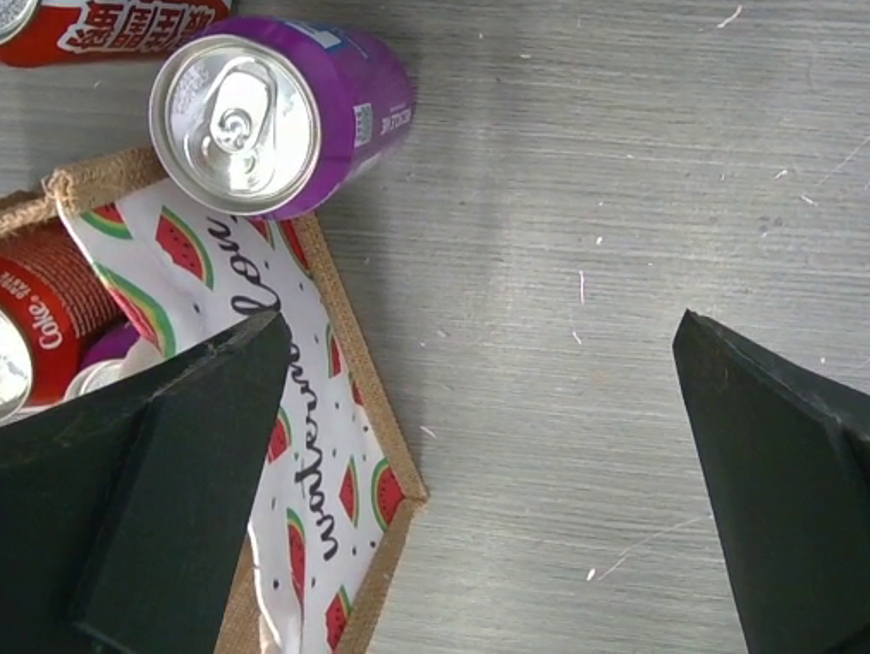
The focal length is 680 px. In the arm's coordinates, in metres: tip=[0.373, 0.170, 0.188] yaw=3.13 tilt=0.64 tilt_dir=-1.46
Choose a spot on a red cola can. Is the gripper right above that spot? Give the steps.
Red cola can: at (30, 305)
Where the gripper would land: (519, 200)
Gap right in the picture ~ -0.165 m
Gap up in the picture ~ -0.022 m
Picture right, in the arm's axes = (cos(yaw), sin(yaw)) = (cos(3.13), sin(3.13)) = (-1.000, 0.012)
Picture up, in the arm's axes = (-sin(yaw), cos(yaw)) = (-0.012, -1.000)
Move = gap right * picture right + gap up * picture up = -0.165 * (-1.000, 0.012) + (-0.022) * (-0.012, -1.000) = (0.165, 0.020) m
Target = tip + move = (0.373, 0.170) + (0.165, 0.020) = (0.538, 0.190) m
Length of the move = sqrt(0.165**2 + 0.020**2) = 0.166 m
Lined up (within 0.02 m)? 0.166 >= 0.02, so no
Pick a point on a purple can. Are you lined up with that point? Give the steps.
Purple can: at (275, 111)
Where the gripper would land: (519, 200)
Gap right in the picture ~ -0.067 m
Gap up in the picture ~ 0.045 m
Picture right, in the arm's axes = (cos(yaw), sin(yaw)) = (cos(3.13), sin(3.13)) = (-1.000, 0.012)
Picture up, in the arm's axes = (-sin(yaw), cos(yaw)) = (-0.012, -1.000)
Move = gap right * picture right + gap up * picture up = -0.067 * (-1.000, 0.012) + 0.045 * (-0.012, -1.000) = (0.066, -0.046) m
Target = tip + move = (0.373, 0.170) + (0.066, -0.046) = (0.439, 0.124) m
Length of the move = sqrt(0.066**2 + (-0.046)**2) = 0.080 m
Lined up (within 0.02 m)? 0.080 >= 0.02, so no
